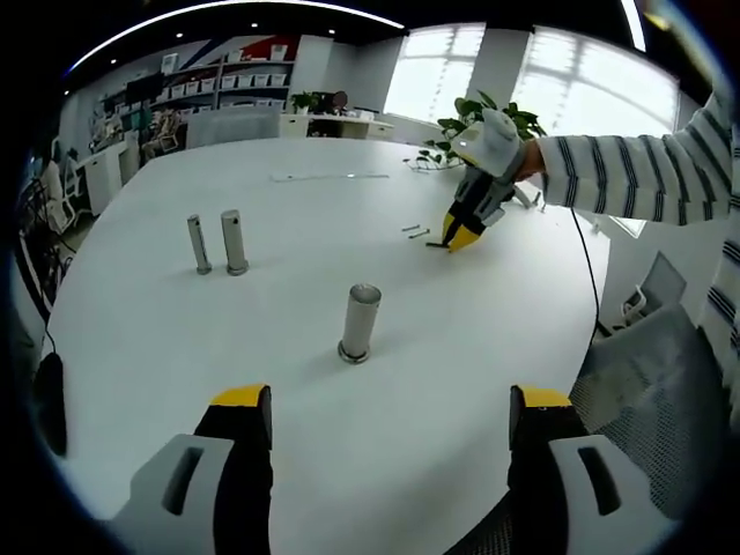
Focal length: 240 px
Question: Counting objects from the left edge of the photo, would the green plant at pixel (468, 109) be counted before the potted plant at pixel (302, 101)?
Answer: no

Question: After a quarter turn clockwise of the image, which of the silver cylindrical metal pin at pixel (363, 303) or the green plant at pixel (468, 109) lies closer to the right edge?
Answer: the green plant

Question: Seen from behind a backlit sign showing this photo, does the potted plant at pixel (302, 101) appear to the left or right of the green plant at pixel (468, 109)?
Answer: right

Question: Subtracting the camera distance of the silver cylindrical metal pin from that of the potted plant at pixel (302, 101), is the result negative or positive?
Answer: positive

